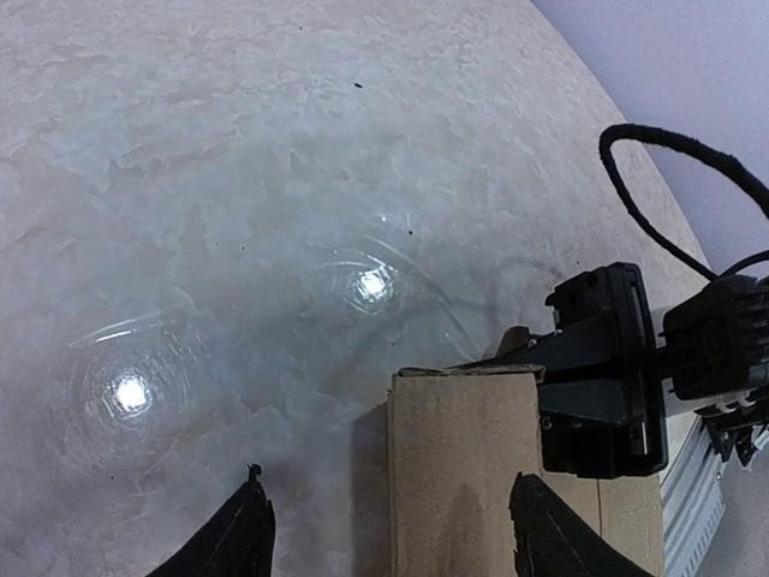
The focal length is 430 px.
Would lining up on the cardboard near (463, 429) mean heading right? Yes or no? Yes
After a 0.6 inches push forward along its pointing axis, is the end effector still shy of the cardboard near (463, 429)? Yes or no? Yes
